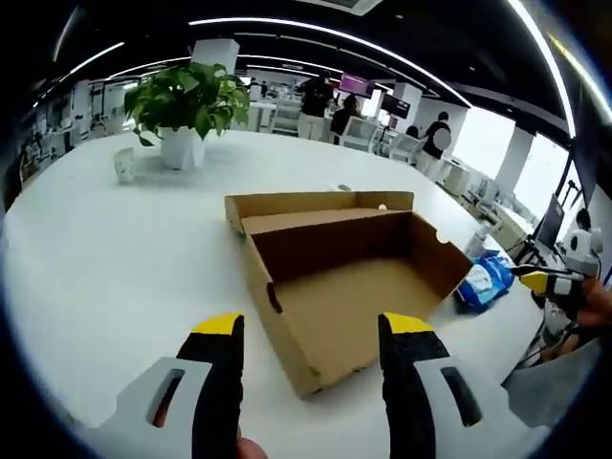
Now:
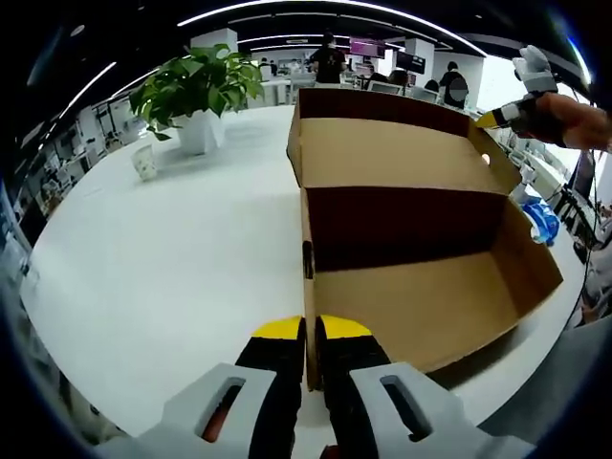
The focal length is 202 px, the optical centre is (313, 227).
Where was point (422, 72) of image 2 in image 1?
[404, 116]
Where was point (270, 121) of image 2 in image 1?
[247, 148]
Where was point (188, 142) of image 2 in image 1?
[169, 155]
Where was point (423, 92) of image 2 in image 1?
[403, 137]
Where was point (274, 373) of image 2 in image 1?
on the gripper
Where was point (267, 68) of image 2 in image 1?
[257, 88]
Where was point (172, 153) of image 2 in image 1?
[152, 161]
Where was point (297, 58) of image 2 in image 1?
[288, 84]
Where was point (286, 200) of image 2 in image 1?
hidden
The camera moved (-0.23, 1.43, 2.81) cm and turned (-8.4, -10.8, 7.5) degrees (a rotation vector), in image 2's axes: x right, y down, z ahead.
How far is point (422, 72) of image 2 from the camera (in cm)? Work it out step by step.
Same point in image 1: (404, 116)
Lens distortion: too large to triangulate
Estimated depth ≈ 251.4 cm
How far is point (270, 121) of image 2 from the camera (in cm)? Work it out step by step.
Same point in image 1: (247, 148)
Lens distortion: too large to triangulate
Estimated depth ≈ 65.3 cm
